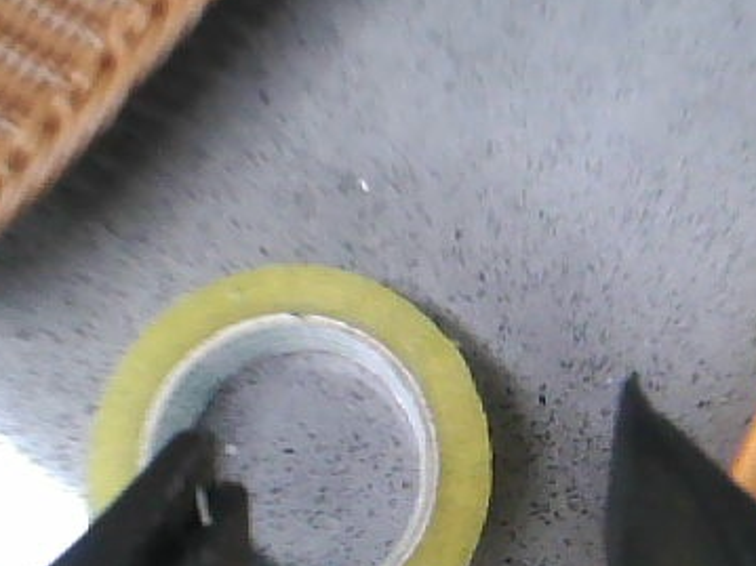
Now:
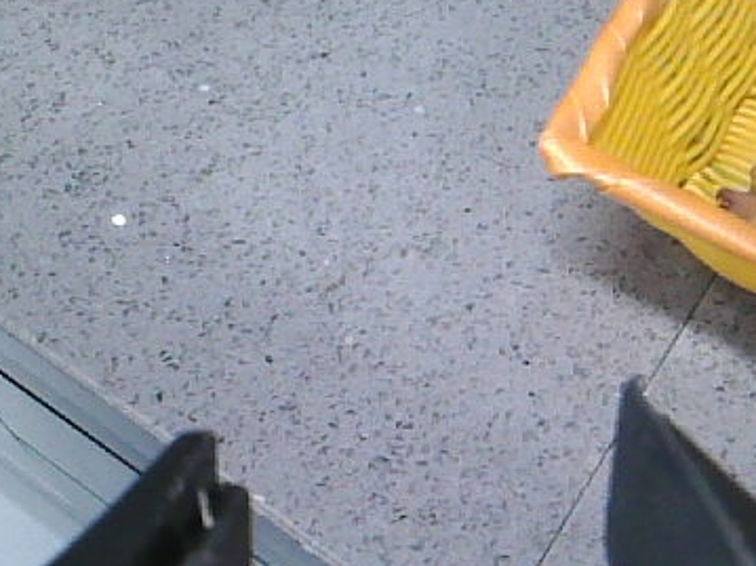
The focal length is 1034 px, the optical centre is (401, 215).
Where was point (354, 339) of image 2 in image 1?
out of view
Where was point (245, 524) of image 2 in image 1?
on the gripper
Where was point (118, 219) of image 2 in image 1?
out of view
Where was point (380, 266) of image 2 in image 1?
out of view
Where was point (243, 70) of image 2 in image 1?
out of view
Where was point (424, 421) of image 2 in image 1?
out of view
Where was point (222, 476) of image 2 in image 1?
on the gripper
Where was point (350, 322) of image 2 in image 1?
out of view
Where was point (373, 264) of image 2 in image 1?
out of view
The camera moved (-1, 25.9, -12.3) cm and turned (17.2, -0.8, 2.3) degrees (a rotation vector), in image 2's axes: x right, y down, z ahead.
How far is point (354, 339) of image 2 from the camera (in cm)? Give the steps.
Same point in image 1: out of view, so can't triangulate
Depth by eye ≈ 32.9 cm
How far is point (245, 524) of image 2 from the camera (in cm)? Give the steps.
Same point in image 1: it moves with the camera, so can't triangulate
Depth by eye ≈ 11.6 cm
